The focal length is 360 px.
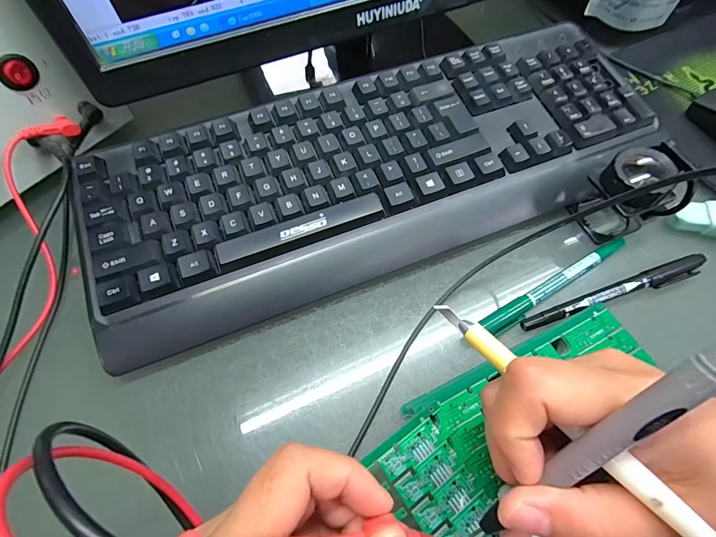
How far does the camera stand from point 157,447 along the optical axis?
20.9 cm

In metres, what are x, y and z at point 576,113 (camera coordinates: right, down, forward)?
(0.170, -0.120, 0.284)

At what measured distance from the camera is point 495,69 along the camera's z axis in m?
0.301

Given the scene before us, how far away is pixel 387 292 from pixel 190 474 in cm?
15.8

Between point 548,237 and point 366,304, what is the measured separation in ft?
0.483

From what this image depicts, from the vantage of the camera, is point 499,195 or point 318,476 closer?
point 318,476

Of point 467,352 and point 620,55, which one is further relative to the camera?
point 620,55

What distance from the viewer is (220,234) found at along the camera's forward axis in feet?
0.779

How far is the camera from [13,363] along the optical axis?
0.228m

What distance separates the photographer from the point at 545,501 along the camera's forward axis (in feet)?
0.410

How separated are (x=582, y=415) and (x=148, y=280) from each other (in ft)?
0.756

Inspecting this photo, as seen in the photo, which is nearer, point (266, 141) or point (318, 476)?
point (318, 476)

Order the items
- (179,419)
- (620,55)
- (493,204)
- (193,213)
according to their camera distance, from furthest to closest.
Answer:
(620,55) > (493,204) > (193,213) > (179,419)

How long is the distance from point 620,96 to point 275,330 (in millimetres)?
327

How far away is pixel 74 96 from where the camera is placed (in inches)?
10.86

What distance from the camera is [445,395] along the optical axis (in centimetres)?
19.5

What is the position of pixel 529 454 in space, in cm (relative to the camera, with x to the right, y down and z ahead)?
(6.0, 6.5, 12.7)

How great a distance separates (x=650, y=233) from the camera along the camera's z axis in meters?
0.273

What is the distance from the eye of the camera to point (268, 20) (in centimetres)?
25.6

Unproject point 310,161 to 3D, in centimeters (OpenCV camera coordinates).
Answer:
(-3.4, -7.6, 26.0)

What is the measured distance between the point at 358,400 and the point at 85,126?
287 mm

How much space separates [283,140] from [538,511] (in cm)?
25.4

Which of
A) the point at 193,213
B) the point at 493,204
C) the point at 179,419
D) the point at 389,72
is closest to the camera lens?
the point at 179,419
